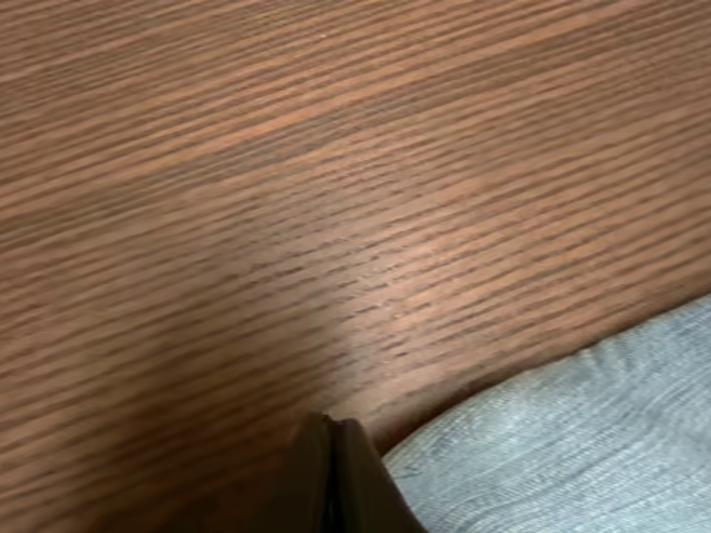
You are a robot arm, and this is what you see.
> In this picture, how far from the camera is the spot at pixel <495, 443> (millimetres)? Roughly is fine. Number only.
138
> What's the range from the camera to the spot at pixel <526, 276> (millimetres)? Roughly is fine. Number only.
148
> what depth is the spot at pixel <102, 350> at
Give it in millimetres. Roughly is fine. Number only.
131
